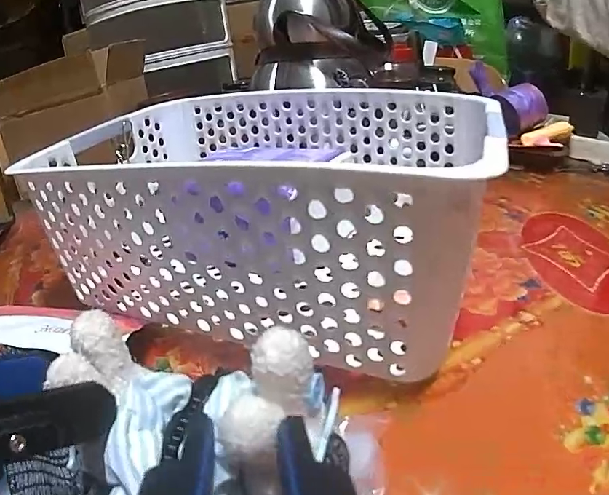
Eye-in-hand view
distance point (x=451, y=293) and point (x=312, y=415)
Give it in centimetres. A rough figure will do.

9 cm.

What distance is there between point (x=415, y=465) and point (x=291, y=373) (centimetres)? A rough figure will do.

10 cm.

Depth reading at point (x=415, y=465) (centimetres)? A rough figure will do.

19 cm.

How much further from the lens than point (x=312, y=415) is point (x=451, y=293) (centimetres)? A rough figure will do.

5 cm.

